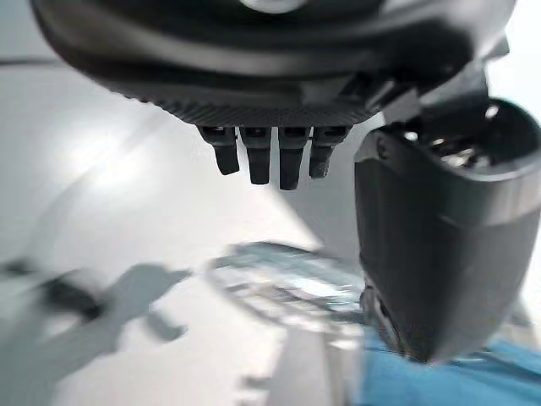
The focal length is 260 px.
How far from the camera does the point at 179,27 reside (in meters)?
0.042

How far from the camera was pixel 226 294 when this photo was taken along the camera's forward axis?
63.3 cm

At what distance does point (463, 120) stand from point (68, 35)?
74 millimetres

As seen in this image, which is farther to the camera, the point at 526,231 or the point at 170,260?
the point at 170,260

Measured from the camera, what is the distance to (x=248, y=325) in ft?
2.154

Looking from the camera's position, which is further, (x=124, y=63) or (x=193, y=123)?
(x=193, y=123)

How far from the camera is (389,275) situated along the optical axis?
0.237 ft

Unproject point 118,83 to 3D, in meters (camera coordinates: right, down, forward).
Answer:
(-0.032, -0.025, 0.050)

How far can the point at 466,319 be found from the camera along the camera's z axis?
6.1cm

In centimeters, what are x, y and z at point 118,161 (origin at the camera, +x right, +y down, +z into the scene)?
(-35.3, -11.1, 55.0)

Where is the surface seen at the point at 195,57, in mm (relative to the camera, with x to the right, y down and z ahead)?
(-16, -27, 45)

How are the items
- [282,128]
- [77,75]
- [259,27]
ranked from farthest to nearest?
[77,75] → [282,128] → [259,27]

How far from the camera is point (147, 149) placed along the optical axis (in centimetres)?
57.8

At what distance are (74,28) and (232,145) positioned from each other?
9.1 cm

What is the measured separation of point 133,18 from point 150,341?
2.120ft

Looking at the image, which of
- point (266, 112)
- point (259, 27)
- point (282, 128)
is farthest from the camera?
point (282, 128)

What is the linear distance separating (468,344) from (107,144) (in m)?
0.661

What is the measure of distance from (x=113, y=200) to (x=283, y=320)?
49.3 centimetres

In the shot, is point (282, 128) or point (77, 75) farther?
point (77, 75)

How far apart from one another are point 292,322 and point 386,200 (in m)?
0.670

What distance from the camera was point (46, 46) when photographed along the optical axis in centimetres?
49.7

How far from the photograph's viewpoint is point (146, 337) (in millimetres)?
545

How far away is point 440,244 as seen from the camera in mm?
55
